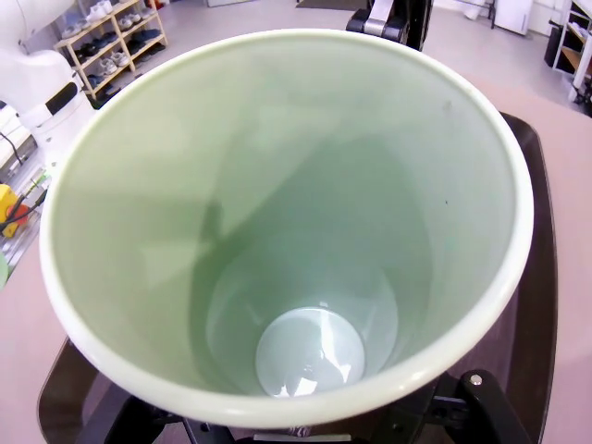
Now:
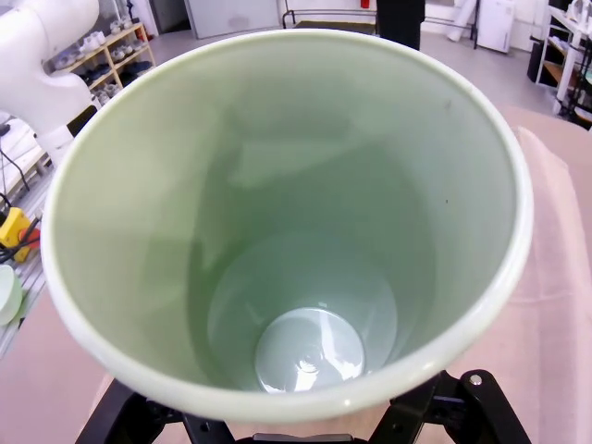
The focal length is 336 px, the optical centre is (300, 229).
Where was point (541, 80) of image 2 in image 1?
[558, 66]
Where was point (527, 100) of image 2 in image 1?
[542, 85]
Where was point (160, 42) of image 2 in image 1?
[171, 9]
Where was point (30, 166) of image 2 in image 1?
[21, 142]
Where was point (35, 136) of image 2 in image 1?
[17, 115]
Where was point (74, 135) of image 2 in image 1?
[53, 113]
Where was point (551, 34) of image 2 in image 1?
[571, 20]
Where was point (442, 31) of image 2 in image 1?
[459, 9]
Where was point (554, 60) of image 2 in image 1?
[572, 46]
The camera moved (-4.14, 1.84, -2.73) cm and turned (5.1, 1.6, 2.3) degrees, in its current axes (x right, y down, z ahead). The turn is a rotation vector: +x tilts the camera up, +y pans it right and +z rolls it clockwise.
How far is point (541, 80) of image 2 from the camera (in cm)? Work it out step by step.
In image 1: (558, 66)
Lens distortion: too large to triangulate
Depth by eye ≈ 209.7 cm
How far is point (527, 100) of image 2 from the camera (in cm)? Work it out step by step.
In image 1: (542, 85)
Lens distortion: too large to triangulate
Depth by eye ≈ 194.8 cm
